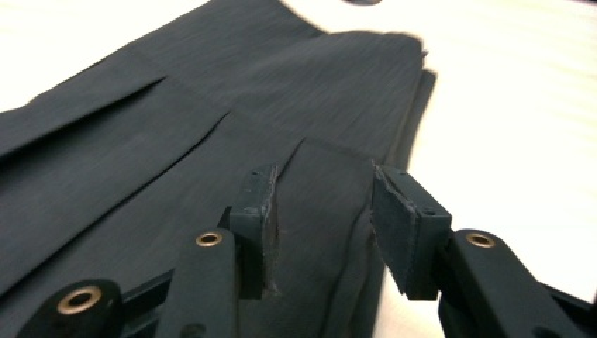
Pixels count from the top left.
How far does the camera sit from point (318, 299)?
Approximately 13.4 centimeters.
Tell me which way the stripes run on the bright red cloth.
The cloth is dark rather than bright red, and it has folds or pleats instead of stripes.
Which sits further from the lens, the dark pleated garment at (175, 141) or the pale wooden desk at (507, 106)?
The pale wooden desk.
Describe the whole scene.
A piece of dark pleated fabric, possibly a garment, lies on a pale, brightly lit surface. Two dark gripper fingers reach in from the bottom of the view, one on each side, with part of the fabric visible between them. A small part of a dark object shows at the top edge.
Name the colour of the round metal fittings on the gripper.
Brassy gold
